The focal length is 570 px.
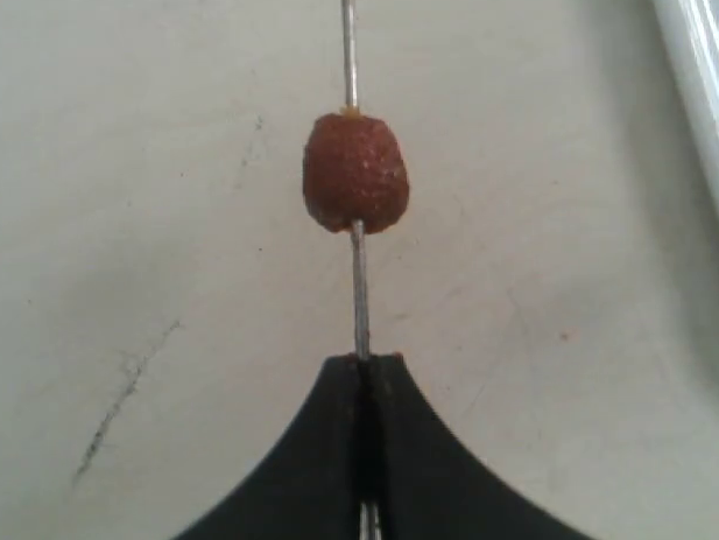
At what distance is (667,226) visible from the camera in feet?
0.612

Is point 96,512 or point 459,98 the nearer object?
point 459,98

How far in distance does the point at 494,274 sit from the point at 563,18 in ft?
0.271

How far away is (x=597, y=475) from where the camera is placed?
200 millimetres

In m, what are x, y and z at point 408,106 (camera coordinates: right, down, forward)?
(0.016, -0.052, 0.180)

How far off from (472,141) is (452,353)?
0.229ft

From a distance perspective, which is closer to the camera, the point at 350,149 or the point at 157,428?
the point at 350,149

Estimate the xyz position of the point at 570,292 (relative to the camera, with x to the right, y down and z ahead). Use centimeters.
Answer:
(6.9, 0.7, 19.0)

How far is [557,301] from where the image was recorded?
19.0 cm

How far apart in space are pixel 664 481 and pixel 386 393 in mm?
150

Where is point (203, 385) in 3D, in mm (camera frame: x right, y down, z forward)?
(-52, 38, 194)

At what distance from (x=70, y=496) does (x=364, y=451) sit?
141mm

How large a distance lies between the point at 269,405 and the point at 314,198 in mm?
105

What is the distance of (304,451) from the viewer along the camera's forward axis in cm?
8.2

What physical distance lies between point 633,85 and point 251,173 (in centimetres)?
12.3

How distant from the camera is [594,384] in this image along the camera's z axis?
0.195 metres

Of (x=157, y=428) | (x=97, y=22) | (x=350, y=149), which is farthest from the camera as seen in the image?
(x=157, y=428)

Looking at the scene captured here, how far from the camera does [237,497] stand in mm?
72

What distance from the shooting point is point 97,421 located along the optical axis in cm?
19.5

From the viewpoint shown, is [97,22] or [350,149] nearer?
[350,149]

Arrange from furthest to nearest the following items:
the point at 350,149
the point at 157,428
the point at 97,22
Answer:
the point at 157,428 > the point at 97,22 > the point at 350,149

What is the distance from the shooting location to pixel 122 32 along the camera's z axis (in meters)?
0.176

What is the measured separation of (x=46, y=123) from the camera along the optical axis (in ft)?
0.591
